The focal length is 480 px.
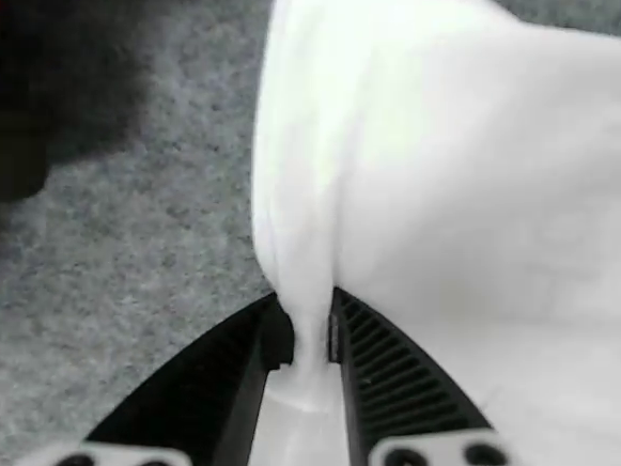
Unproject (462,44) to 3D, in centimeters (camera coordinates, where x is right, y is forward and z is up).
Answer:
(3.1, 9.8, 3.8)

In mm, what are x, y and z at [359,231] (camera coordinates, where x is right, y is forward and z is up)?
(11, 113, 0)

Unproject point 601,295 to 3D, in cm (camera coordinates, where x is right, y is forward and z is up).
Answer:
(7.1, 12.0, -1.5)

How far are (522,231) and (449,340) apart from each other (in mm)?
32

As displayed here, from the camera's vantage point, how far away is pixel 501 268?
11.9 cm

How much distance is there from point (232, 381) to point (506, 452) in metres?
0.049

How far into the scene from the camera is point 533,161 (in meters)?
0.108

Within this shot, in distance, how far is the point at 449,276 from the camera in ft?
0.391

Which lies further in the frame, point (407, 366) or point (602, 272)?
point (602, 272)

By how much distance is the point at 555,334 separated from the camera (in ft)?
0.404

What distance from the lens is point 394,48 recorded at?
0.099 meters

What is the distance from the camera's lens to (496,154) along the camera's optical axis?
10.7 cm

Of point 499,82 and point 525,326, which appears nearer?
point 499,82

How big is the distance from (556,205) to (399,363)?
53mm

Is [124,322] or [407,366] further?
[124,322]

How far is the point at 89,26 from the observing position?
9.7 centimetres

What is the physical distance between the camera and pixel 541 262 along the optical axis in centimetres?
11.8

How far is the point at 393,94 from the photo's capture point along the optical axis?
0.336 ft

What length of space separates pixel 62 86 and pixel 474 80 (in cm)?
8.6

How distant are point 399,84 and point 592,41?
0.128ft

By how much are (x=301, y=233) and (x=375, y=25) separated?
0.047 m
